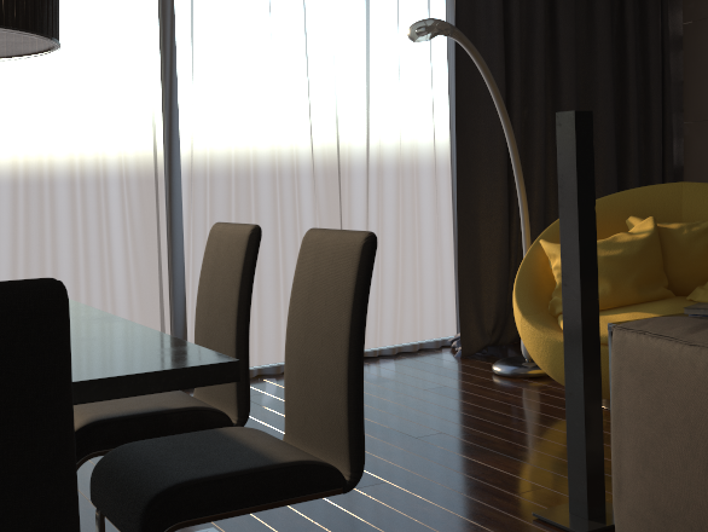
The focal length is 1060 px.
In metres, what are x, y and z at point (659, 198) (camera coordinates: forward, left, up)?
(5.34, -1.57, 0.34)

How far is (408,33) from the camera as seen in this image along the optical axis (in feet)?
14.7

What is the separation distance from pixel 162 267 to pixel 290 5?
1637 millimetres

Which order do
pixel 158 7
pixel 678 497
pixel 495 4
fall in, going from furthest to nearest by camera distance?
pixel 495 4 → pixel 158 7 → pixel 678 497

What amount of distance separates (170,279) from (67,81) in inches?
44.9

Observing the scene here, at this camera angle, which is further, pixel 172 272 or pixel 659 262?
pixel 172 272

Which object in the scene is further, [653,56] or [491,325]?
[653,56]

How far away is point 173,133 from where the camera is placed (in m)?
5.72

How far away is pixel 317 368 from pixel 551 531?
1.12 metres

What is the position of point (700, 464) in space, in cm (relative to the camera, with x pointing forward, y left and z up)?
(248, -82, -47)

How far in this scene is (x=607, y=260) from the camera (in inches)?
193

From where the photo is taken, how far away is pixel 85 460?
2856 millimetres

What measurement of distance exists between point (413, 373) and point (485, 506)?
7.88 ft

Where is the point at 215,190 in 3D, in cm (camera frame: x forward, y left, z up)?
(585, 74, 41)

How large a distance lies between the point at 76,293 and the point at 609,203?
2700mm

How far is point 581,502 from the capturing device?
3.27m

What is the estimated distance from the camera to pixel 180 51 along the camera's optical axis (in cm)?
566

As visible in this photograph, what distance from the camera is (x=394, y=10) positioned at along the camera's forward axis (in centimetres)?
632

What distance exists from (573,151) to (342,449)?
1250 millimetres

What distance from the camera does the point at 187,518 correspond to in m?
2.24

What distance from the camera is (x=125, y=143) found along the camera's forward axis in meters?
5.58

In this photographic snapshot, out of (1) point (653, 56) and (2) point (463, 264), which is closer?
(2) point (463, 264)

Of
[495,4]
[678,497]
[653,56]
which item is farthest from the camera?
[653,56]
